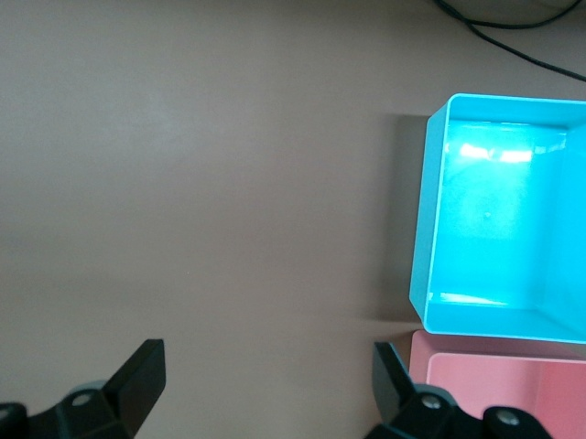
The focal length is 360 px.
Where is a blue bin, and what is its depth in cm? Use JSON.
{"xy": [499, 258], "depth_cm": 56.9}
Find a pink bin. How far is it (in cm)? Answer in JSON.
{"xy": [537, 377], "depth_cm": 58.6}
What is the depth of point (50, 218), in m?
0.57
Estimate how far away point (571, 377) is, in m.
0.53
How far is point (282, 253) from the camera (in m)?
0.57
